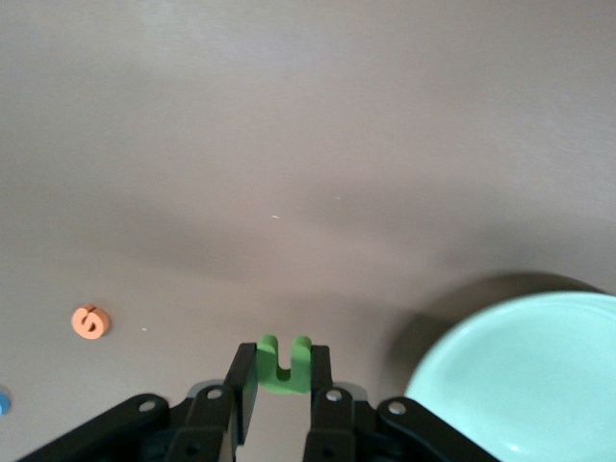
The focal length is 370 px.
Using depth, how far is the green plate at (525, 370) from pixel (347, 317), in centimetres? 13.0
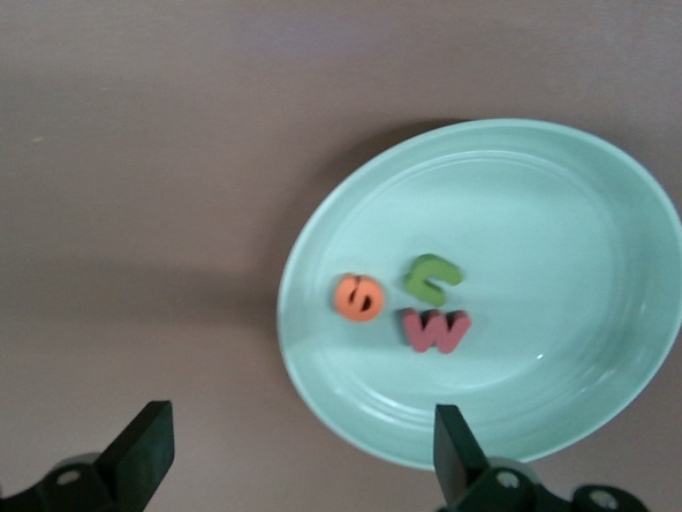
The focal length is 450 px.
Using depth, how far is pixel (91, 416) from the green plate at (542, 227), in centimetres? 28.8
